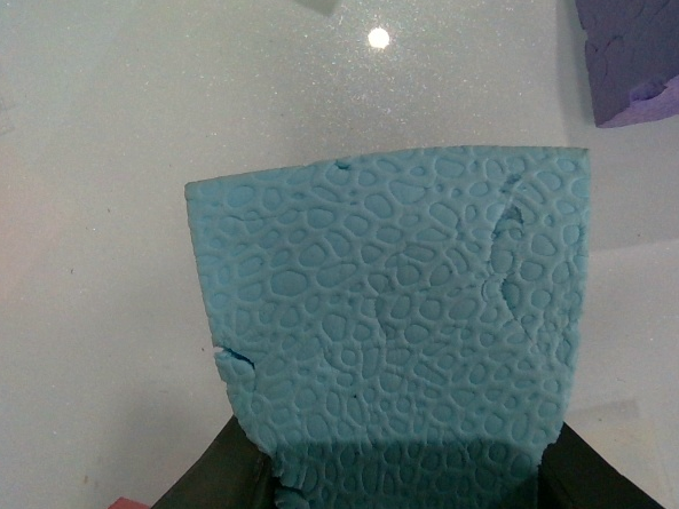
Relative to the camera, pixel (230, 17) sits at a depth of 14.5 centimeters.
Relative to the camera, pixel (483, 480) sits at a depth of 6.6 centimeters.
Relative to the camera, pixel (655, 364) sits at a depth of 13.3 centimeters.
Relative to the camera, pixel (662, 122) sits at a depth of 13.4 centimeters.
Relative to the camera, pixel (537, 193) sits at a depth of 6.3 centimeters.
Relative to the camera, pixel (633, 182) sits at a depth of 13.5 centimeters.
